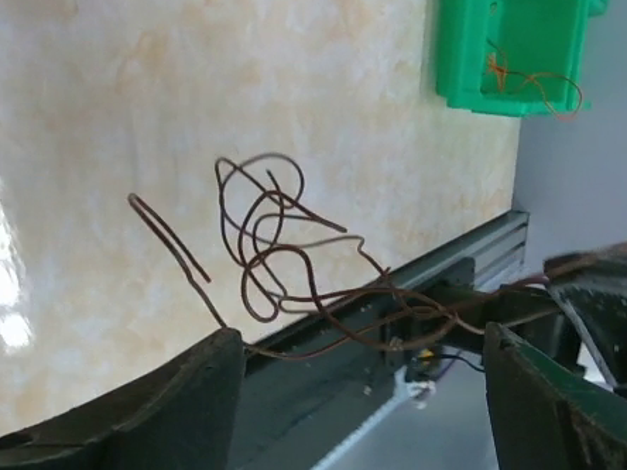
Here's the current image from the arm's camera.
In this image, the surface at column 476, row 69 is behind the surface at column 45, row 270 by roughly 22cm.
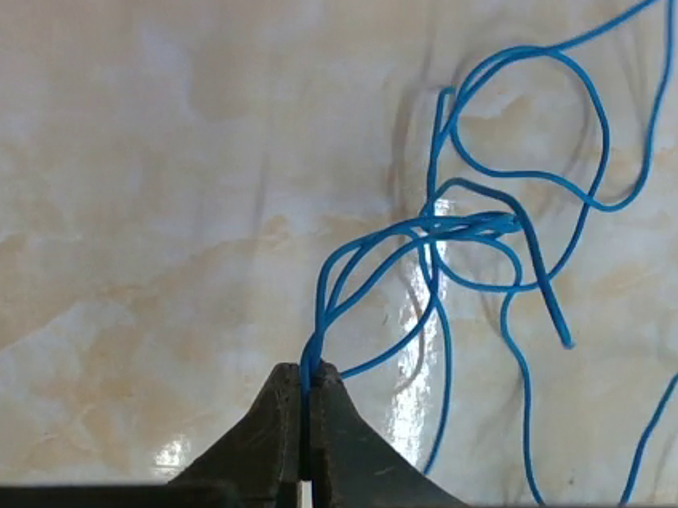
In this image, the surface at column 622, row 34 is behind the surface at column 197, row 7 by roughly 3cm.
